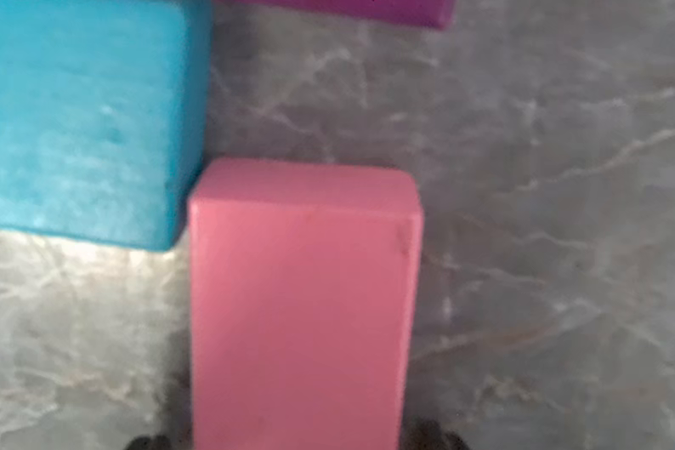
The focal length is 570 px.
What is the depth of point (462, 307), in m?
0.089
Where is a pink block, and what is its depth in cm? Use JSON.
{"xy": [305, 236], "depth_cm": 7.2}
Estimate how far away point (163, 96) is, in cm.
6.8
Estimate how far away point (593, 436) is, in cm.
9.4
